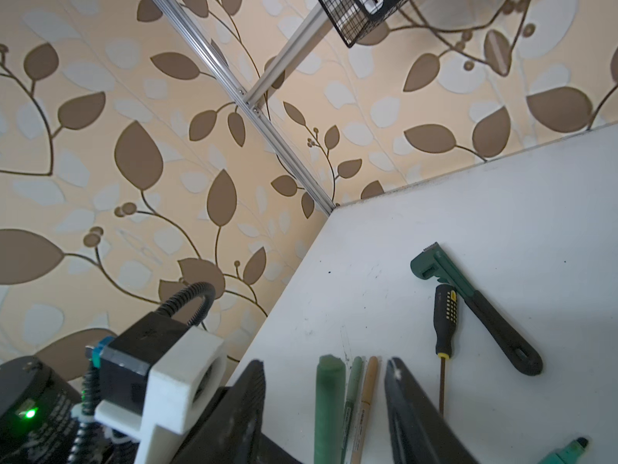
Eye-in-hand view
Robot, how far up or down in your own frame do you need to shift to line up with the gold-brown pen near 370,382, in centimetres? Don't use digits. Down twenty-six centimetres.
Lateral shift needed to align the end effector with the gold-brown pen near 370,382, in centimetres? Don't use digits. Right seven centimetres.
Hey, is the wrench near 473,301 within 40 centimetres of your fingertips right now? Yes.
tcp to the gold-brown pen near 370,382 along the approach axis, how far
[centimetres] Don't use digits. Seventeen centimetres.
